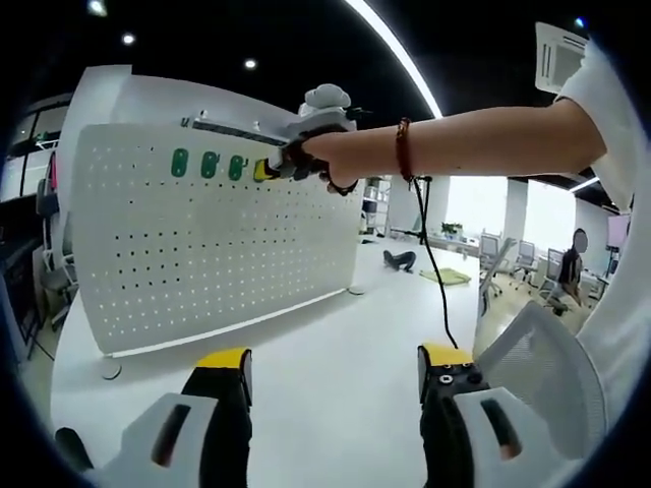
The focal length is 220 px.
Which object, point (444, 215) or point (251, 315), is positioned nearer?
point (251, 315)

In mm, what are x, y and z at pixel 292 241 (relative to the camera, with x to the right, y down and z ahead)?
(-85, -17, 473)

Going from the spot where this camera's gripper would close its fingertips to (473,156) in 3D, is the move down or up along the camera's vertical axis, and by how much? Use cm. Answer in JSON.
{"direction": "up", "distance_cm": 13.3}

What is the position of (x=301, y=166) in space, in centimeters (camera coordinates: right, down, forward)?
(-4.2, -11.9, 29.1)

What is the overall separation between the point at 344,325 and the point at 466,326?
13.50 inches

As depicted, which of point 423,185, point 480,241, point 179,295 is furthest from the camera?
point 480,241

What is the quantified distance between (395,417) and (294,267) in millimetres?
377

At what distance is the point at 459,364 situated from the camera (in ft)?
0.255

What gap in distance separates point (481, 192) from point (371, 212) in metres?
3.082

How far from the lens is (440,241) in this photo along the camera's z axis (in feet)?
10.188

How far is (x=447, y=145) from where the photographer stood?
15.6cm

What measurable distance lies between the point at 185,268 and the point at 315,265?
326 millimetres

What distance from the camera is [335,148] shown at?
224 millimetres

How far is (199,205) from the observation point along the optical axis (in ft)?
0.972

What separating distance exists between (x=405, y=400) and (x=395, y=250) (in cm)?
132.8

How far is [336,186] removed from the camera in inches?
10.68

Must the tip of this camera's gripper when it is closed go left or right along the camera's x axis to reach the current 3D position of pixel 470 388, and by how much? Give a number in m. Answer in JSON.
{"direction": "right", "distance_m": 0.058}

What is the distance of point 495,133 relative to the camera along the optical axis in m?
0.124

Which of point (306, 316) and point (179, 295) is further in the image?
point (306, 316)

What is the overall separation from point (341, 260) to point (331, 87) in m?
0.480

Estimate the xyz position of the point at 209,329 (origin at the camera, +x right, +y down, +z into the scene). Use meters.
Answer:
(-0.234, 0.156, 0.346)

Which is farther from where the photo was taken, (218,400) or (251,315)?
(251,315)

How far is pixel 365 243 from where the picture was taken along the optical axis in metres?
1.673

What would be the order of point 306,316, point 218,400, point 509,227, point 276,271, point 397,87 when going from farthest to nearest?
1. point 509,227
2. point 397,87
3. point 306,316
4. point 276,271
5. point 218,400

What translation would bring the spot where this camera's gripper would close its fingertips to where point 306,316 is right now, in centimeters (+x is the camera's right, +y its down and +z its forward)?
(-5.5, 11.1, 37.1)

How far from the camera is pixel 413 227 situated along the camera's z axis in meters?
2.161

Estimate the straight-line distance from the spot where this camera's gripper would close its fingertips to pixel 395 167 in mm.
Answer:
164
